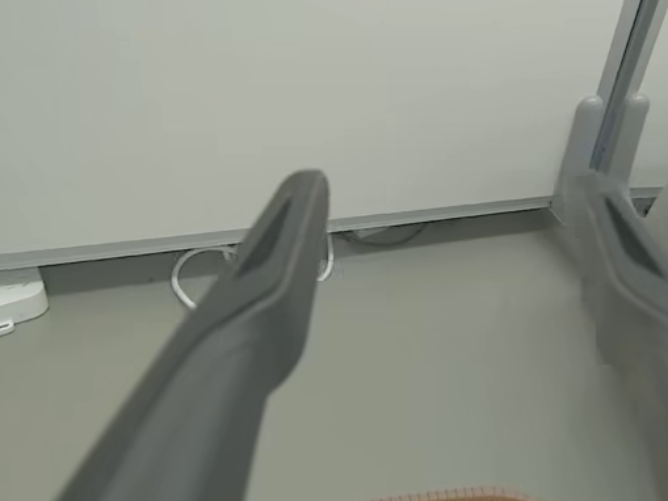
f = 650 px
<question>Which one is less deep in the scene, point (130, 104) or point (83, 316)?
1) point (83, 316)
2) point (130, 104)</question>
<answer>2</answer>
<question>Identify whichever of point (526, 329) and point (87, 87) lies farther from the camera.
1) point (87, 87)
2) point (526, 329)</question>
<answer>2</answer>
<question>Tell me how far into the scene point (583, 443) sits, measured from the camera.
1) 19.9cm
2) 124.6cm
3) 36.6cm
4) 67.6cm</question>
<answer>4</answer>
